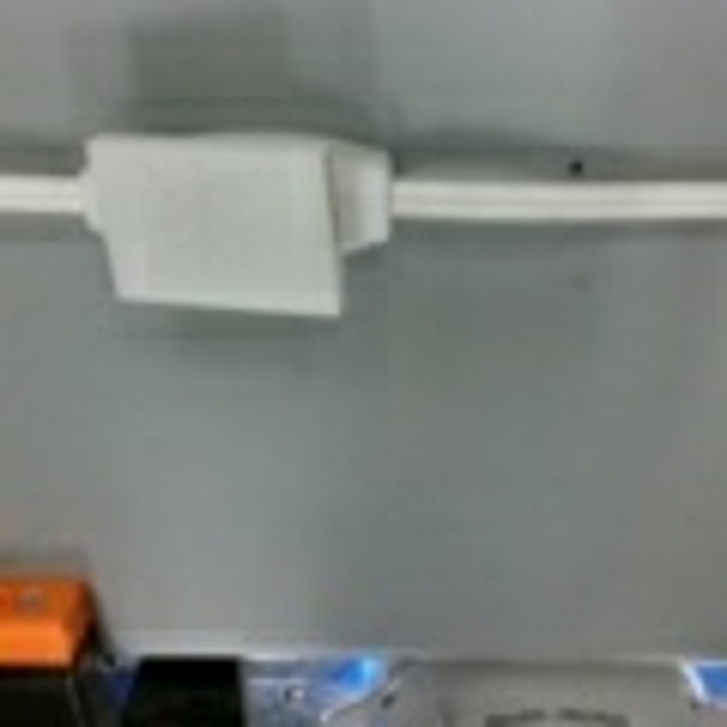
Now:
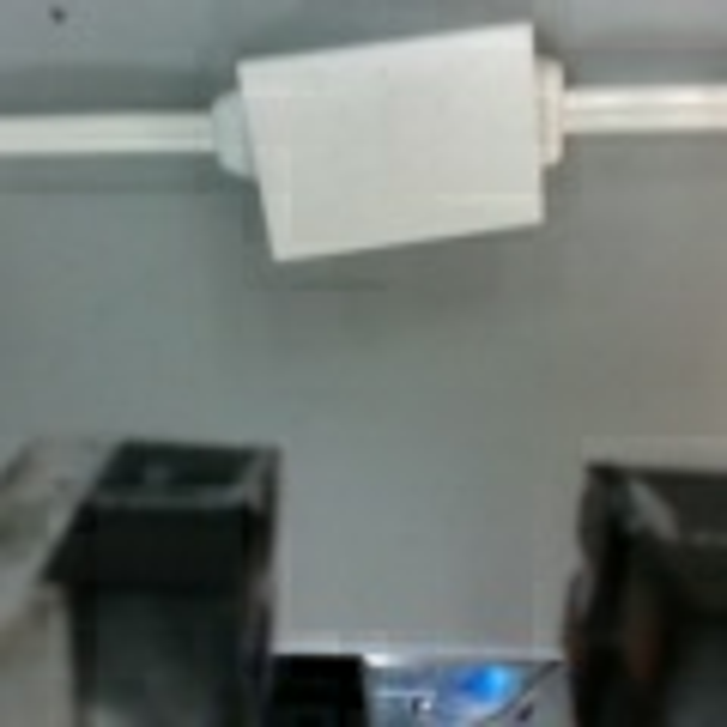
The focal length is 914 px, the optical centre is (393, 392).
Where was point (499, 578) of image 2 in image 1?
[348, 588]
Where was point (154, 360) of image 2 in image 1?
[24, 392]
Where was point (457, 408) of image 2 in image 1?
[308, 440]
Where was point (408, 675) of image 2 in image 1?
[283, 666]
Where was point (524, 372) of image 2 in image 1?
[366, 410]
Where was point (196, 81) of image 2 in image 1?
[63, 146]
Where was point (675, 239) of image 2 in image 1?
[492, 302]
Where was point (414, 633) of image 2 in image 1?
[272, 637]
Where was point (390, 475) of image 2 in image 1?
[248, 498]
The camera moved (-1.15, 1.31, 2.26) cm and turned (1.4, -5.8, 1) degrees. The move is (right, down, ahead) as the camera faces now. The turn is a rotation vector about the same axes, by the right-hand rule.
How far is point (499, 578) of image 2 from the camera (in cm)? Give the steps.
Same point in image 1: (348, 588)
Lens distortion: small
Without the rotation = (348, 588) rotated by (-1.4, 5.8, -1) degrees = (444, 612)
Shift in x = 444 - 499 = -55 px
Pixels from centre = 444 - 393 = 51 px
Depth = (focal length * move right - pixels from centre * move ahead) / shift = (914 * (-1.15) - 51 * 2.26) / (-55) = (-1051.1 - 115.26) / (-55) = -1166.36 / (-55) = 21.2 cm
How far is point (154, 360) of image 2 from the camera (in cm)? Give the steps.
Same point in image 1: (24, 392)
Lens distortion: small
Without the rotation = (24, 392) rotated by (-1.4, 5.8, -1) degrees = (128, 419)
Shift in y = 419 - 360 = 59 px
Pixels from centre = 419 - 392 = 27 px
Depth = (focal length * move down - pixels from centre * move ahead) / shift = (914 * 1.31 - 27 * 2.26) / 59 = (1197.34 - 61.02) / 59 = 1136.32 / 59 = 19.3 cm
